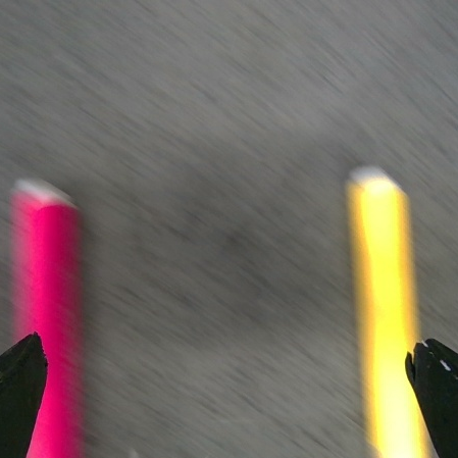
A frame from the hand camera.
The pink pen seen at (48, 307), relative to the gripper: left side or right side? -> Pretty sure it's left.
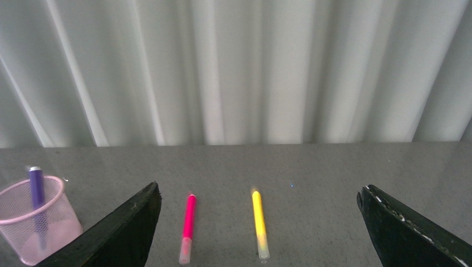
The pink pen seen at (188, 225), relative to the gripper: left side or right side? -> Pretty sure it's left.
